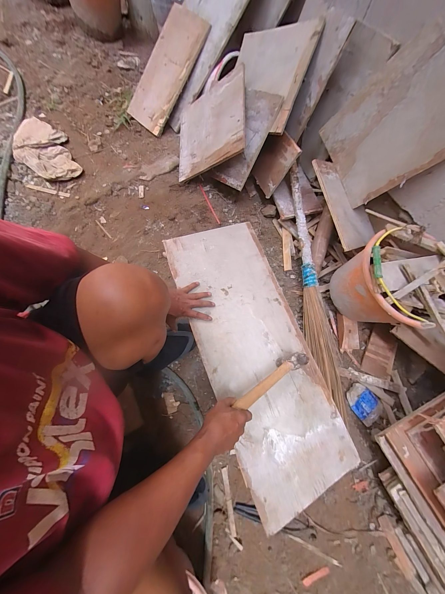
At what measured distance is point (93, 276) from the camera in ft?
0.970

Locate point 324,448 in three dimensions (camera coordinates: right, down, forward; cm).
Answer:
(28.1, 41.5, 59.4)

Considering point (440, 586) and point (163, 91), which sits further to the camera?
point (163, 91)

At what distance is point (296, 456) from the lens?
1.876 feet

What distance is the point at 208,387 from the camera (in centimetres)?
73.5

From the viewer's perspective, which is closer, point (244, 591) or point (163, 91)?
point (244, 591)

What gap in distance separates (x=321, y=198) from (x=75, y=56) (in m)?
1.685

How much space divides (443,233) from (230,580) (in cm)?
119.3

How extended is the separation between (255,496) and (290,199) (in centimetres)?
97.3

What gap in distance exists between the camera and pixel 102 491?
30.8 centimetres

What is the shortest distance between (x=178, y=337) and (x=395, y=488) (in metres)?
0.741

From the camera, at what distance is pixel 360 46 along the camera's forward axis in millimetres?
616

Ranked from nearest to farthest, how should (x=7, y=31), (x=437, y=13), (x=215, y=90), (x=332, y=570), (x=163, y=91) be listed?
(x=437, y=13) → (x=332, y=570) → (x=215, y=90) → (x=163, y=91) → (x=7, y=31)

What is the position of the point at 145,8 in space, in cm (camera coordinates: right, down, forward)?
(-43.0, -161.1, 120.8)

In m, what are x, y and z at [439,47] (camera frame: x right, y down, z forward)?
(0.517, -0.594, 0.516)

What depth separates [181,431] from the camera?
27.26 inches

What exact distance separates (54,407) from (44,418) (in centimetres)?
1.4

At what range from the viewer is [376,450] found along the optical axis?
69.6 centimetres

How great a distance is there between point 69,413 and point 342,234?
806mm

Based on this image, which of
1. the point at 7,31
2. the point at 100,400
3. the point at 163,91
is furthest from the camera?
the point at 7,31

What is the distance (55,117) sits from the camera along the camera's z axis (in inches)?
41.61

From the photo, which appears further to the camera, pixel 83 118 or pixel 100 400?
pixel 83 118

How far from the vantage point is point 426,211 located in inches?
26.83
